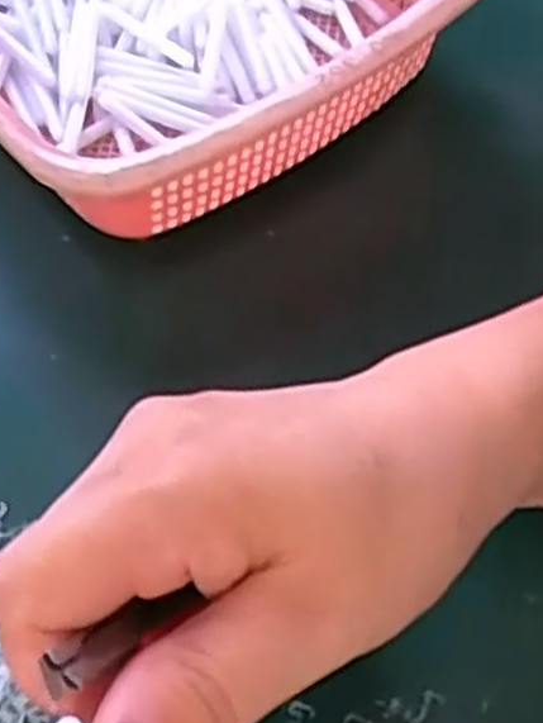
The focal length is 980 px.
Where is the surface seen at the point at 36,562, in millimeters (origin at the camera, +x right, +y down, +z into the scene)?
(-49, 41, 205)

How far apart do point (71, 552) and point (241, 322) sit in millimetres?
207

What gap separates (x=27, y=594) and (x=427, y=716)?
15.4 centimetres

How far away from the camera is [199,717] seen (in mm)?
201

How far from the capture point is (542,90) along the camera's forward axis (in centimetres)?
42.6

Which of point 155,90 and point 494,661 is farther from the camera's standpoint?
point 155,90

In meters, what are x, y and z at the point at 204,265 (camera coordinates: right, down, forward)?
(-0.027, -0.039, 0.395)

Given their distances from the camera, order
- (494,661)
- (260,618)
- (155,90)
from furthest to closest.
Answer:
(155,90), (494,661), (260,618)

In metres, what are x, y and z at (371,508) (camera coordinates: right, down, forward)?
(0.021, 0.030, 0.214)

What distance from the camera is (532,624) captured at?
0.322 m

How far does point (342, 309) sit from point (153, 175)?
0.123 m

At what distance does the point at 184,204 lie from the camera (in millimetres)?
365

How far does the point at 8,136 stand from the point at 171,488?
0.544 feet

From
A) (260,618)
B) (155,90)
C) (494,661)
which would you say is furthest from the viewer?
(155,90)

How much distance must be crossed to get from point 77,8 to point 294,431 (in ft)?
0.934

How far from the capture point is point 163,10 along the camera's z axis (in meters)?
0.427

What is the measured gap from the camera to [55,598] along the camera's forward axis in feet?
0.668

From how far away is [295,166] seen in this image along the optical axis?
1.290 feet

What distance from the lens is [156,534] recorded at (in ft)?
0.676

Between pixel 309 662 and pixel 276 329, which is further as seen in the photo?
pixel 276 329

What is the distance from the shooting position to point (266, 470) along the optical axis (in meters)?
0.209

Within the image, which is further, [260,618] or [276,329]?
[276,329]

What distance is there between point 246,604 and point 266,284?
20.6 cm
